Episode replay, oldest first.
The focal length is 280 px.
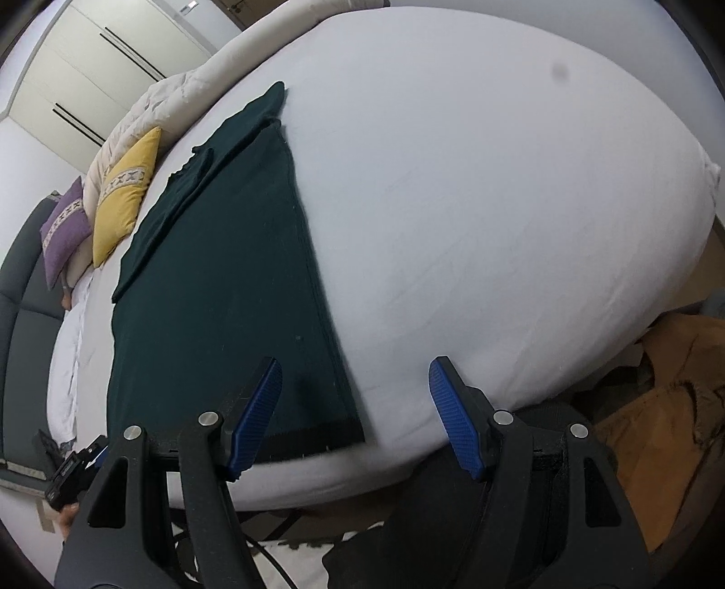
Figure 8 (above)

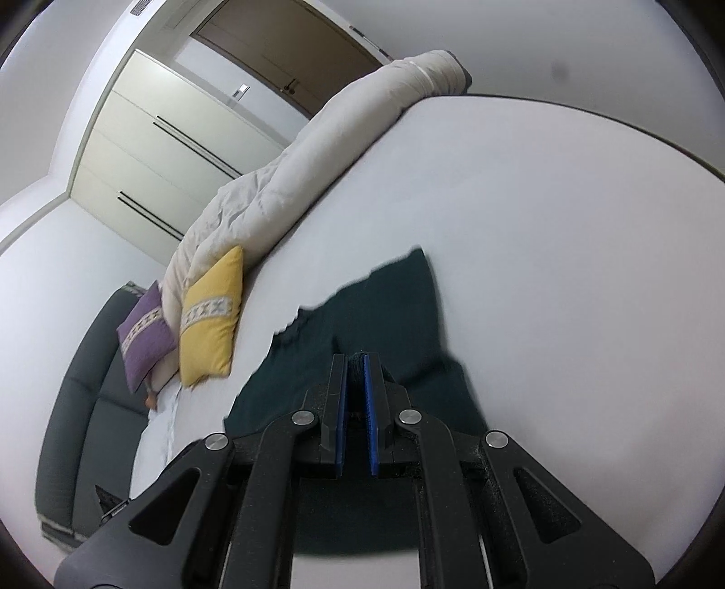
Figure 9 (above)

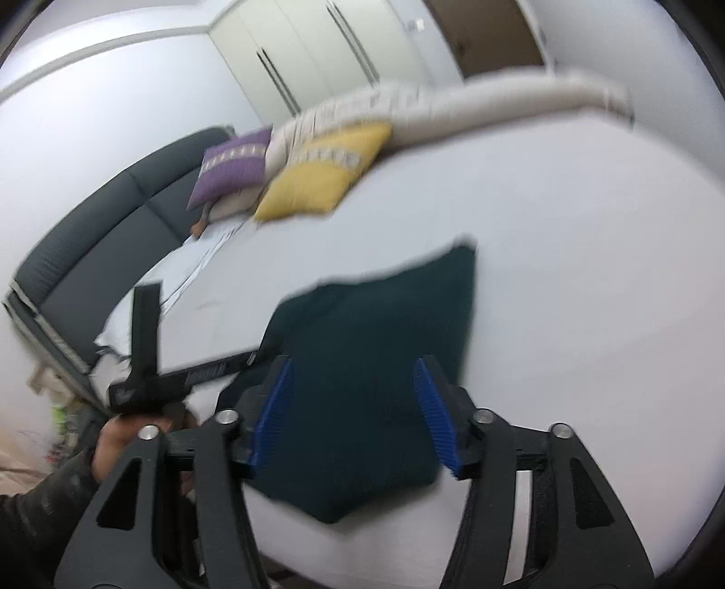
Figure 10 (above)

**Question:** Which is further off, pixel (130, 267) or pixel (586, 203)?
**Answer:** pixel (130, 267)

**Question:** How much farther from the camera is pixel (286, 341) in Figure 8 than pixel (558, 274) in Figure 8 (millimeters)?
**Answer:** 54

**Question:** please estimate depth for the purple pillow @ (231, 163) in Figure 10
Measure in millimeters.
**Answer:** 1102

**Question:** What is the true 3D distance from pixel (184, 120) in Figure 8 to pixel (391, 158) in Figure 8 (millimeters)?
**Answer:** 1009

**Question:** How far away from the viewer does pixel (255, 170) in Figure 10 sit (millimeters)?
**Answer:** 1118

